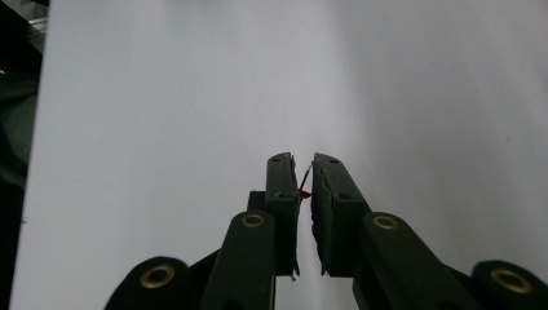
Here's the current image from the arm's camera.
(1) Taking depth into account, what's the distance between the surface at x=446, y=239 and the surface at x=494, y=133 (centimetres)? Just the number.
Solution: 5.7
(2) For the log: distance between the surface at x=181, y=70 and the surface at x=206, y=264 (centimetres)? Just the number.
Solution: 13.8
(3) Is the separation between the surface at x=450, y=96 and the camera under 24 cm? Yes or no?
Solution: Yes.
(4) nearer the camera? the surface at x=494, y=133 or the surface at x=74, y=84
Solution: surface at x=494, y=133
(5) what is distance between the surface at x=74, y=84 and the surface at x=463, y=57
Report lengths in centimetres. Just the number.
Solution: 23.2
